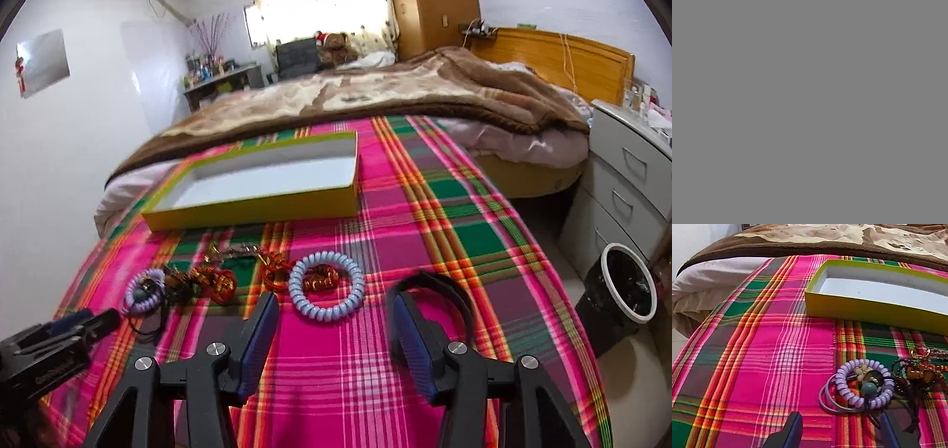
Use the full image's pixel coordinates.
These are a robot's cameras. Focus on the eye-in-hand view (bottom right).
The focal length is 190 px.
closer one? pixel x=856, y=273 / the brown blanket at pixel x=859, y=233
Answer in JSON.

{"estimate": "pixel x=856, y=273"}

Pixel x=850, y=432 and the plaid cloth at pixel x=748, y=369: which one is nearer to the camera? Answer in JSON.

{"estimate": "pixel x=850, y=432"}

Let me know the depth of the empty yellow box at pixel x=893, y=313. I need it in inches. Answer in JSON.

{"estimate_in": 8.3}

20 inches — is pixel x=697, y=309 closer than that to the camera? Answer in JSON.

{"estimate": false}

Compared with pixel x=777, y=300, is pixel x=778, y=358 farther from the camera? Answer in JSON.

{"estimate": false}

